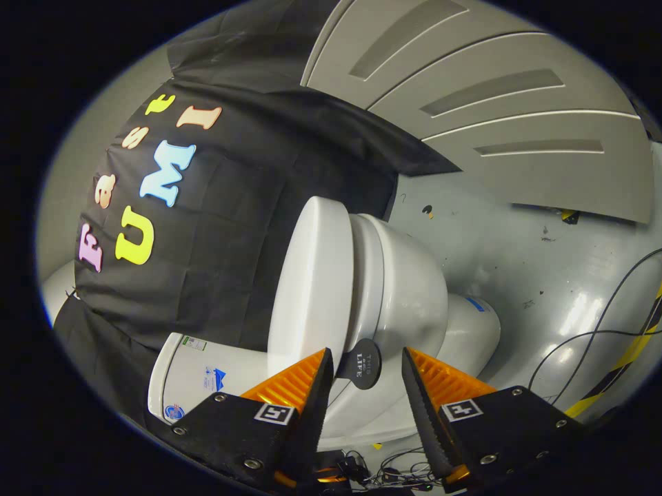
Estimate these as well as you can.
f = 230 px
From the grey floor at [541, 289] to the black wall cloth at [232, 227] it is 1236 millimetres.
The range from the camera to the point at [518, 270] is 408 millimetres.
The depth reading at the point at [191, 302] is 1036 millimetres.
